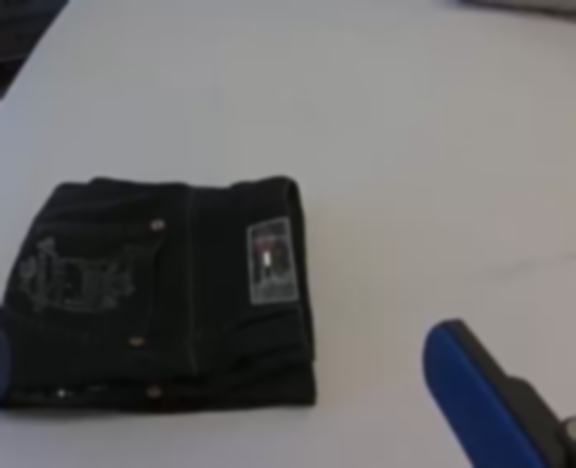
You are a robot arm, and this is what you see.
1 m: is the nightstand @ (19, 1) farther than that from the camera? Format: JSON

{"estimate": true}

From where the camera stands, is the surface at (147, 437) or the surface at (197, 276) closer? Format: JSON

{"estimate": "surface at (147, 437)"}

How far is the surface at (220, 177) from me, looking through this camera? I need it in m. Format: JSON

{"estimate_m": 0.583}

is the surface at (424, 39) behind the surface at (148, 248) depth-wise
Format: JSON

{"estimate": true}

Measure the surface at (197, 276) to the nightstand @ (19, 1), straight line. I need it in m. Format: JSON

{"estimate_m": 2.181}

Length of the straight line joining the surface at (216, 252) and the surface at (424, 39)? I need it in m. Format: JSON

{"estimate_m": 0.674}

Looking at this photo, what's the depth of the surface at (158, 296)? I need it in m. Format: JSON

{"estimate_m": 0.387}

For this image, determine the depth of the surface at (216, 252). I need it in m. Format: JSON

{"estimate_m": 0.414}

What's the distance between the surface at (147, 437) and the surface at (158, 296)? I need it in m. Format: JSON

{"estimate_m": 0.112}

